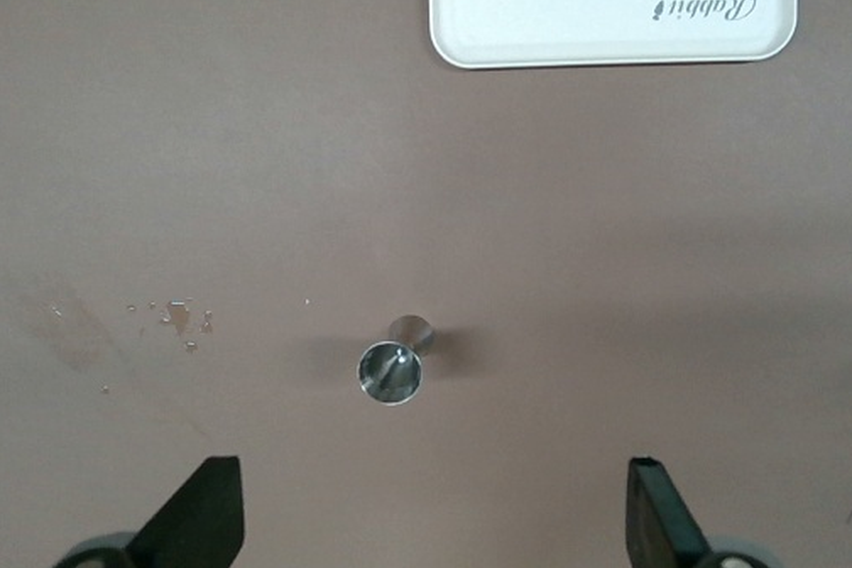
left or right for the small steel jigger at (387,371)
Relative to the end effector, the small steel jigger at (387,371) falls on the left.
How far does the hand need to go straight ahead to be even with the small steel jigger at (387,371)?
Along the tool axis, the small steel jigger at (387,371) sits beyond the tool tip by 31.3 cm.
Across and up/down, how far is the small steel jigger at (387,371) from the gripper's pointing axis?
The sideways and vertical offset from the gripper's axis to the small steel jigger at (387,371) is 5.4 cm left and 5.4 cm down.
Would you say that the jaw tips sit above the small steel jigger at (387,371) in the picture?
No.
